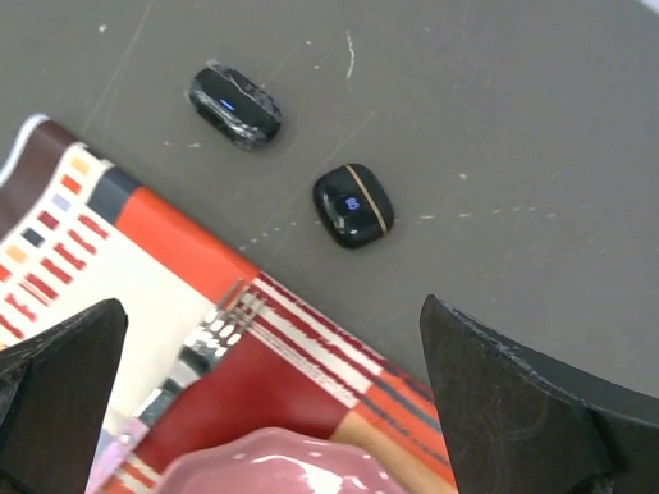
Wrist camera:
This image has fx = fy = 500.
Work out how far left or right the glossy black oval charging case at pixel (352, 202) is from the claw. [mm] A rough figure will do.
46 mm to the right
Tell me the distance between the camera and the glossy black oval charging case. [mm] A rough figure will do.
316 mm
fingertips—the pink dotted plate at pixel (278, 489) distance? [mm] A rough figure will do.
176 mm
